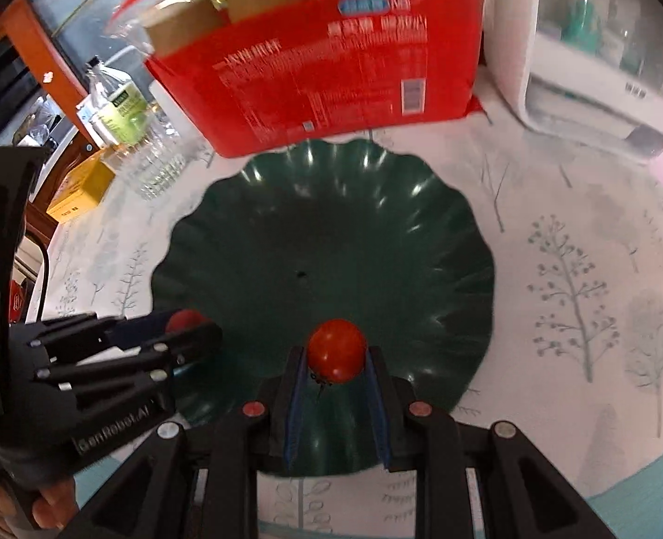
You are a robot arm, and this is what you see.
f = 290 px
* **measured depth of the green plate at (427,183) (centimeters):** 18.5
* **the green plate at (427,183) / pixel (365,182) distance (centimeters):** 4.7
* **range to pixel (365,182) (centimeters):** 20.7
